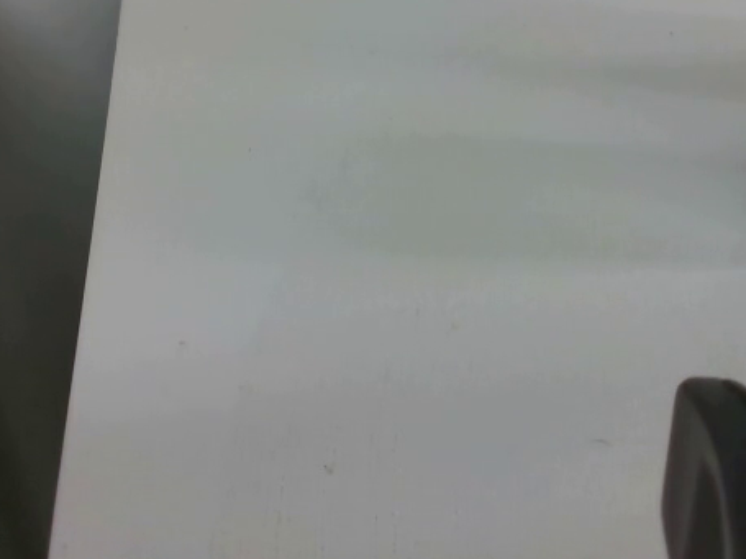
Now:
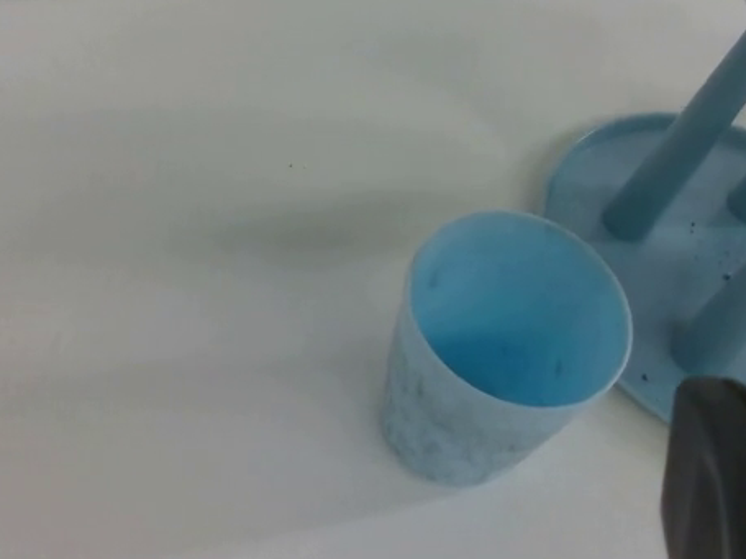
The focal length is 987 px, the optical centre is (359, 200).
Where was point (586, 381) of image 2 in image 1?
out of view
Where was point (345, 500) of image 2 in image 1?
[733, 251]
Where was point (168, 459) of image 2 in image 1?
[555, 203]
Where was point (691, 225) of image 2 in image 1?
out of view
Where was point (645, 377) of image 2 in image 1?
out of view
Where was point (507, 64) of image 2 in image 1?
out of view
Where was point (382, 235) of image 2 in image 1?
out of view
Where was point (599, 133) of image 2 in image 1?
out of view
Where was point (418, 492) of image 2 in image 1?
out of view
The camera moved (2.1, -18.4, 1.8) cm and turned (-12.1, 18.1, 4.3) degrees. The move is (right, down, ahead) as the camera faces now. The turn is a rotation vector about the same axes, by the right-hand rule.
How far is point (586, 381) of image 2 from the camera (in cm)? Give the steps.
In image 1: out of view, so can't triangulate
Depth: about 34.1 cm
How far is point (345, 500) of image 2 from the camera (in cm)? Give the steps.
In image 1: (733, 251)
Lens distortion: small
With the camera's turn undone = (733, 251) rotated by (12.1, -18.1, -4.3) degrees = (402, 28)
Disparity in y = 28 - 500 = -472 px
Pixels from centre = 28 - 200 = -172 px
Depth = (focal length * move down - pixels from centre * move ahead) / disparity = (987 * (-18.4) - (-172) * 1.8) / (-472) = (-18160.8 - (-309.6)) / (-472) = -17851.2 / (-472) = 37.8 cm
